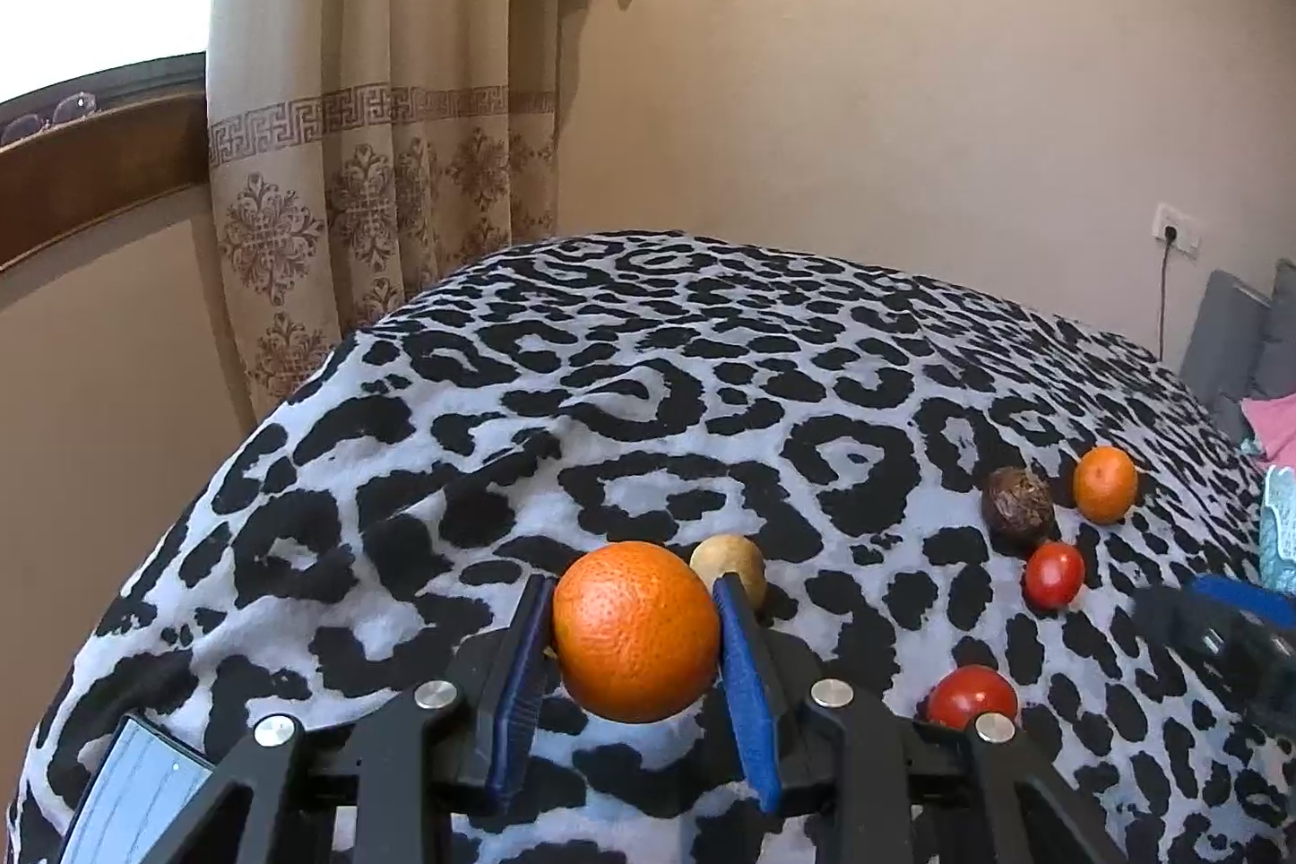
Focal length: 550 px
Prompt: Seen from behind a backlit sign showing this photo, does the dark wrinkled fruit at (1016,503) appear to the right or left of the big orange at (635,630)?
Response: left

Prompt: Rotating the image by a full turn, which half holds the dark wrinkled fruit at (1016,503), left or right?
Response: right

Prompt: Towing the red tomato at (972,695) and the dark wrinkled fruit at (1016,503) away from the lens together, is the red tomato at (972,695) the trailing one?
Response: yes

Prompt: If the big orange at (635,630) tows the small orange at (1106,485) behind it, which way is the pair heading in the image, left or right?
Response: left

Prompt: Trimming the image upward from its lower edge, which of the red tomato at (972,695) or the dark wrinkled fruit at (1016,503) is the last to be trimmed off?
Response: the dark wrinkled fruit

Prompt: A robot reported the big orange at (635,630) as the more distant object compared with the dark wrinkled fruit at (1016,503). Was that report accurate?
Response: no

